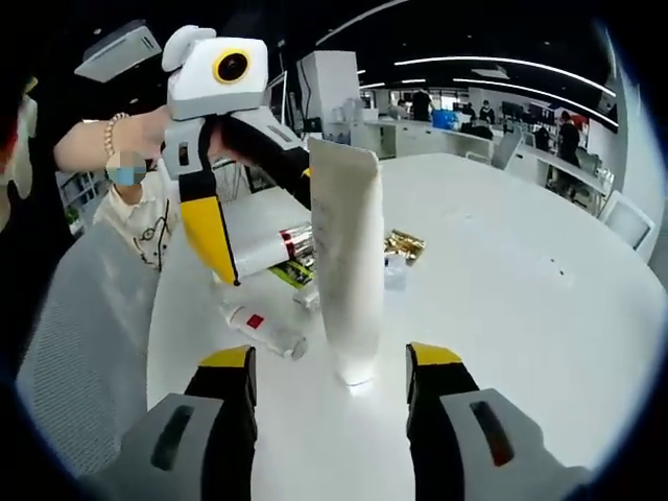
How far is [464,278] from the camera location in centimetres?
25.8

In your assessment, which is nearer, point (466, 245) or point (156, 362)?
point (156, 362)

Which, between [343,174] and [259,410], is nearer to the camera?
[343,174]

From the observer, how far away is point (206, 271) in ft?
1.11

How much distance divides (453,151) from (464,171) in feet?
6.59

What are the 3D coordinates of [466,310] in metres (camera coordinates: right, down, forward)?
(0.158, 0.069, 0.217)

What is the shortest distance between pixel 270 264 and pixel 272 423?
0.22 metres

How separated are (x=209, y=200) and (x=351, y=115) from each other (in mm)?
4148

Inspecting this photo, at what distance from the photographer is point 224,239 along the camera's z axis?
0.12 meters

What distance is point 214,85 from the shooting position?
0.10 metres

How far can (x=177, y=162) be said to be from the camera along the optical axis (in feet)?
0.36

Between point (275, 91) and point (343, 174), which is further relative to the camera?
point (275, 91)

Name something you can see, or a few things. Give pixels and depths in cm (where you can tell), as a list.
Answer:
- green packet (291,273): 30.6 cm
- clear sachet (395,273)
- white squeeze tube (350,266): 7.6 cm
- red band (287,244)
- gold foil sachet (403,245): 33.0 cm

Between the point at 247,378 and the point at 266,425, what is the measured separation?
4.77 inches

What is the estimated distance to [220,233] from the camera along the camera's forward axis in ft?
0.39

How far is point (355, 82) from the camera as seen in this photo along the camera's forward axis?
12.349 feet

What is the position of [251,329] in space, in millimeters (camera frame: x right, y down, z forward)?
(-79, 78, 201)

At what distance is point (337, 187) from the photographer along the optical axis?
0.07 metres
